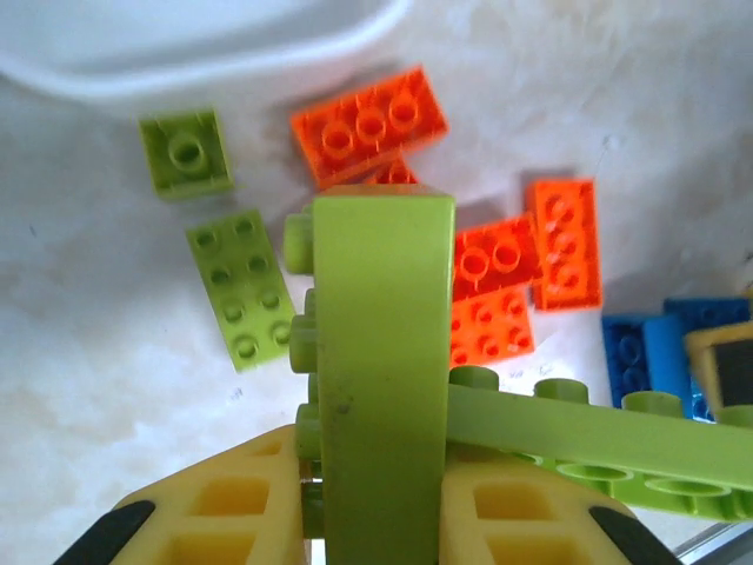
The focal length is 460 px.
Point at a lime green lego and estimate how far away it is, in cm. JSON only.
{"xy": [233, 253], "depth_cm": 19.3}
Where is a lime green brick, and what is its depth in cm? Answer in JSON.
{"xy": [650, 458], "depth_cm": 7.0}
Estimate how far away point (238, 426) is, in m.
0.212
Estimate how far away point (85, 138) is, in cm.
20.2
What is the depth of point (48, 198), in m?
0.200
